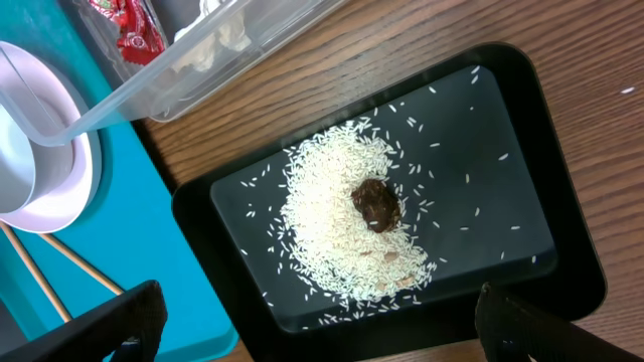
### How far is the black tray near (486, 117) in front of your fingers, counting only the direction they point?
About 5.9 in

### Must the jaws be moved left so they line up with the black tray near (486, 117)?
No

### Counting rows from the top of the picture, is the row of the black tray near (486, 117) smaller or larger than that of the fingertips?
Smaller

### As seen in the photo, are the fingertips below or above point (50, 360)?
Above

